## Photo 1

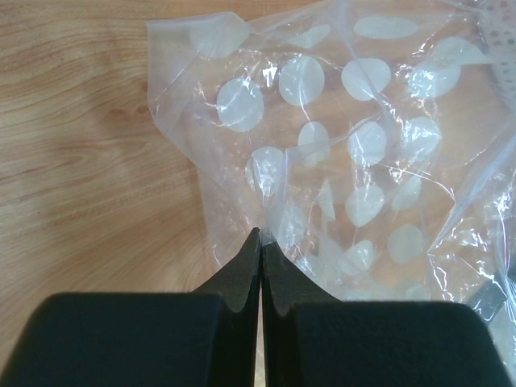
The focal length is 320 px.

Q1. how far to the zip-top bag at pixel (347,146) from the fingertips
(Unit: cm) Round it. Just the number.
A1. 12

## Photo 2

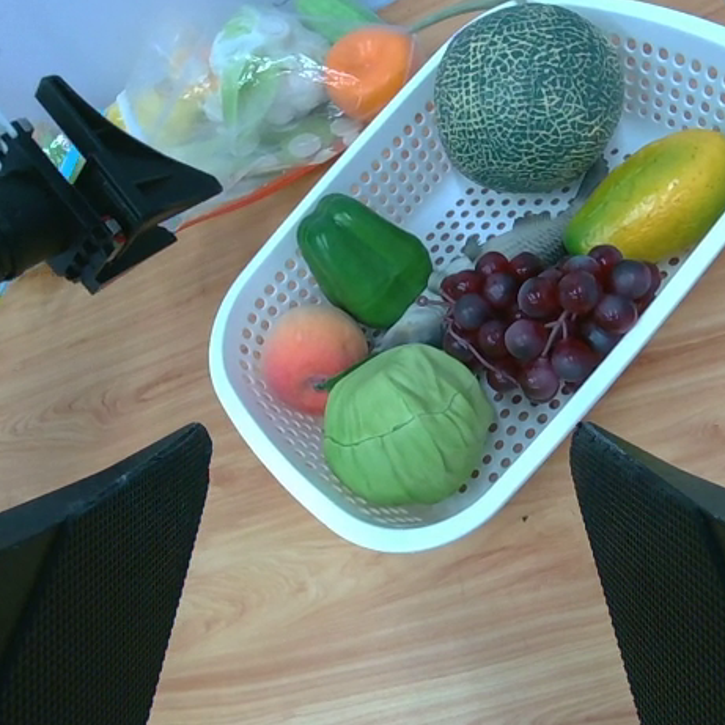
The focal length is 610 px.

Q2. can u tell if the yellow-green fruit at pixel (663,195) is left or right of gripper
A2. right

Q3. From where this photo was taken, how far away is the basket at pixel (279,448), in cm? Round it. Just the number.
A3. 35

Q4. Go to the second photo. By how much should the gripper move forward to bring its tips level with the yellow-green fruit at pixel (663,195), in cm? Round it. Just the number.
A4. 21

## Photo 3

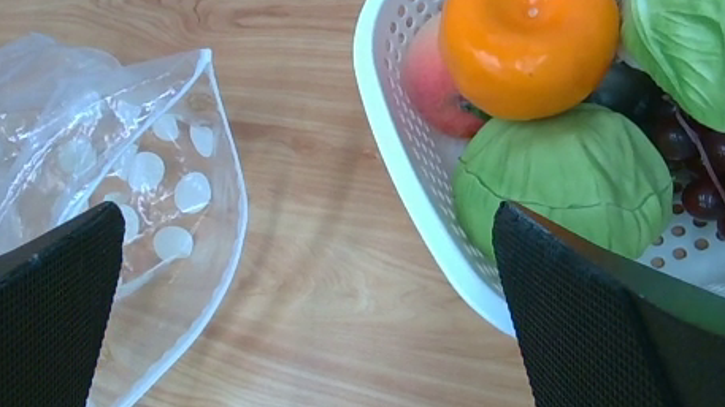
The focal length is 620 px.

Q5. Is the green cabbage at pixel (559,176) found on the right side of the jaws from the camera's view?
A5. yes

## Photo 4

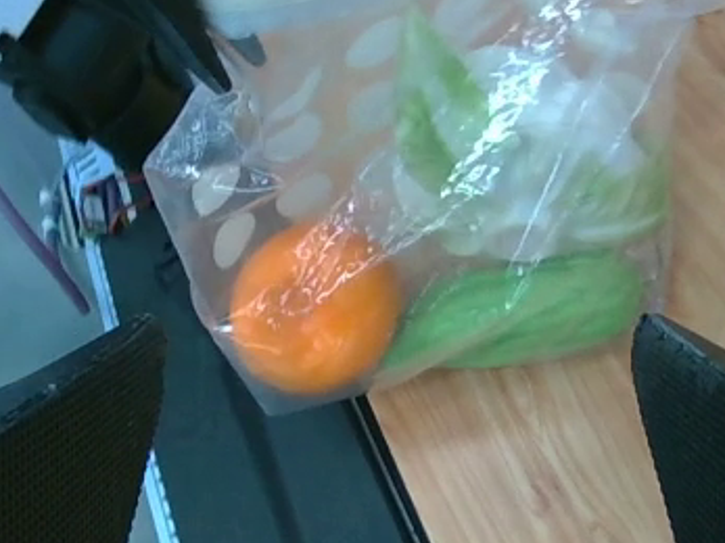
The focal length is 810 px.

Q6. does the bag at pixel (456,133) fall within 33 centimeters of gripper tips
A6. yes

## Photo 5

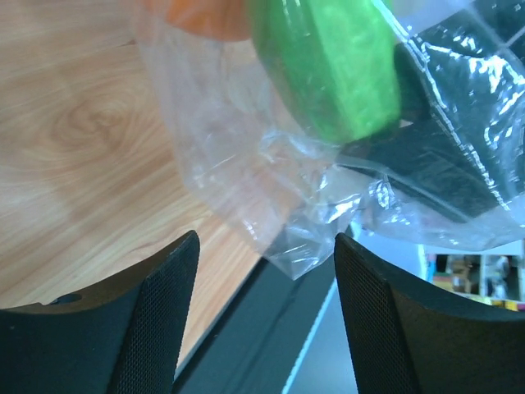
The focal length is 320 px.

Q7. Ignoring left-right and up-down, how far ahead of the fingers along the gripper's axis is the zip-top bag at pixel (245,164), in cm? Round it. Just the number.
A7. 12

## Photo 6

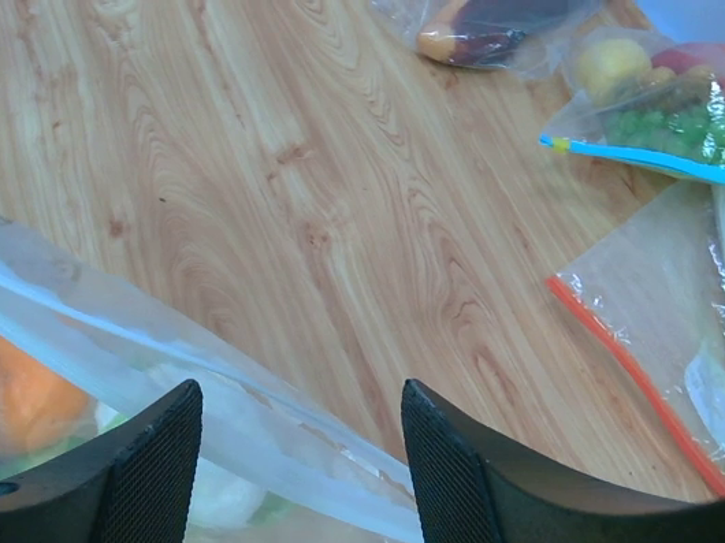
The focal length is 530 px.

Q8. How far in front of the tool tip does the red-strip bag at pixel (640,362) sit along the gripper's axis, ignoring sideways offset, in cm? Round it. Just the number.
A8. 15

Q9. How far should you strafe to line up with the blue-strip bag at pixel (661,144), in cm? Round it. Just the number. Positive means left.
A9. -28

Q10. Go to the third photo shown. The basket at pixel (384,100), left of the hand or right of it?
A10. right

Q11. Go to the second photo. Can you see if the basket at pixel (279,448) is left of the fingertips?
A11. yes

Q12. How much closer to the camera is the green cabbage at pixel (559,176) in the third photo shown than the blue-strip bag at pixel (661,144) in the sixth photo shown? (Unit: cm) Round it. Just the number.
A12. 15

